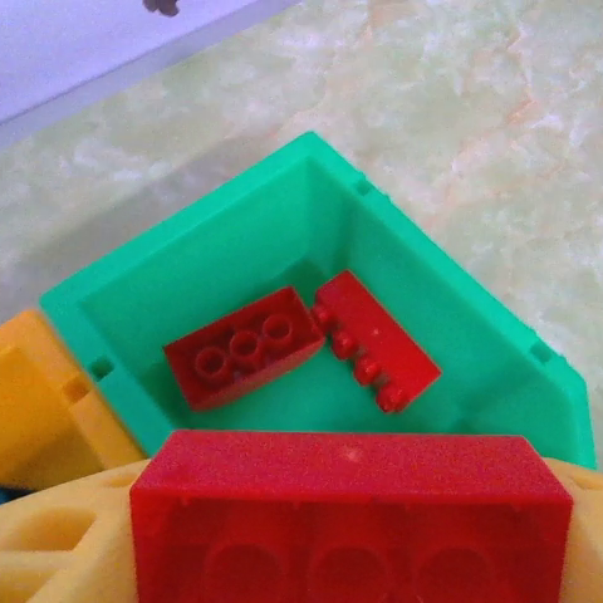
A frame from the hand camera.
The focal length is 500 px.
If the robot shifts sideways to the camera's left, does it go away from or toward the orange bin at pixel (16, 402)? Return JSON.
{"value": "toward"}

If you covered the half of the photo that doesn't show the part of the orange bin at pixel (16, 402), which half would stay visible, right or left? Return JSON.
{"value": "left"}

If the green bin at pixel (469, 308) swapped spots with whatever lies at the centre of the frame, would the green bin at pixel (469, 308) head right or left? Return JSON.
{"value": "left"}

